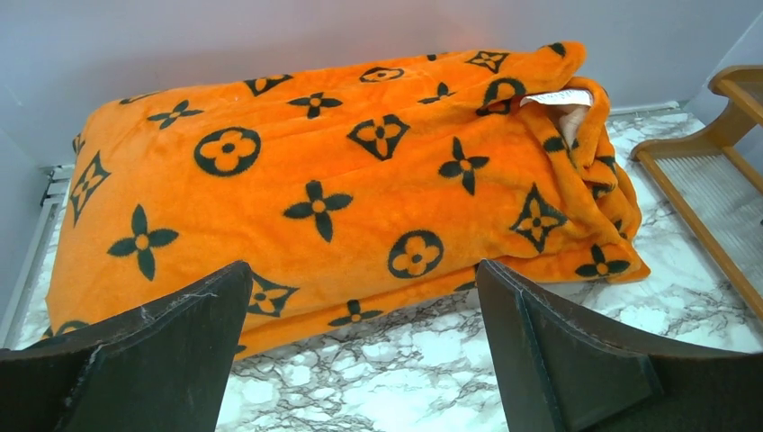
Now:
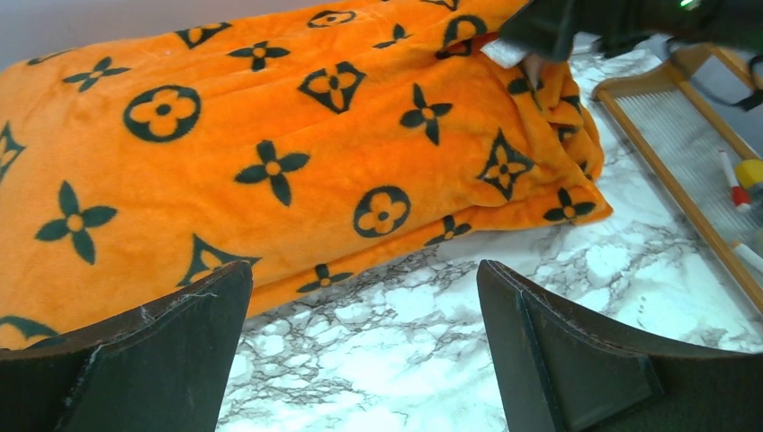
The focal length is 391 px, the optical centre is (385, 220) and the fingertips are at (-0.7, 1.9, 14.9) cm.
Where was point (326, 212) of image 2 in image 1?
[363, 251]
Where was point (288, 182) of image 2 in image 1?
[331, 220]
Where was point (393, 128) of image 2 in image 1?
[432, 176]
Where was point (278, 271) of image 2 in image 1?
[313, 303]
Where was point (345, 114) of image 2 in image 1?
[388, 161]
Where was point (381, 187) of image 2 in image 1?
[417, 230]
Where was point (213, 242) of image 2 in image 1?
[258, 270]
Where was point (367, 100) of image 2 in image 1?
[409, 149]
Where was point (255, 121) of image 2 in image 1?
[306, 163]
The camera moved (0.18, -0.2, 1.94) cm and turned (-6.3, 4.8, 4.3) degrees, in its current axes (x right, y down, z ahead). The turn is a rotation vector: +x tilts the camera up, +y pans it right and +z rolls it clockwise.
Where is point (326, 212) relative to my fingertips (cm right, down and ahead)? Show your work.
Match in image 1: (363, 251)
Lens distortion: small
Without the rotation = (363, 251) rotated by (6.3, -4.8, -4.3) degrees = (331, 211)
Disparity in x = 331 - 326 = 5 px, too small to triangulate
Depth ≈ 32.6 cm
Right of the camera = (x - centre x) · depth / focal length = (326 - 385) · 32.6 / 391 = -4.9 cm
Down from the camera = (y - centre y) · depth / focal length = (212 - 220) · 32.6 / 391 = -0.7 cm
Offset = (right, down, depth) - fingertips = (-4.9, -0.7, 32.6) - (-0.7, 1.9, 14.9) = (-4.2, -2.6, 17.7) cm
Between the fingers? no
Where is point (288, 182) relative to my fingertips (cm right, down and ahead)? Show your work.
Match in image 1: (331, 220)
Lens distortion: small
Without the rotation = (331, 220) rotated by (6.3, -4.8, -4.3) degrees = (295, 182)
Disparity in x = 295 - 288 = 7 px, too small to triangulate
Depth ≈ 31.1 cm
Right of the camera = (x - centre x) · depth / focal length = (288 - 385) · 31.1 / 391 = -7.7 cm
Down from the camera = (y - centre y) · depth / focal length = (182 - 220) · 31.1 / 391 = -3.0 cm
Offset = (right, down, depth) - fingertips = (-7.7, -3.0, 31.1) - (-0.7, 1.9, 14.9) = (-7.0, -4.9, 16.2) cm
Between the fingers? no
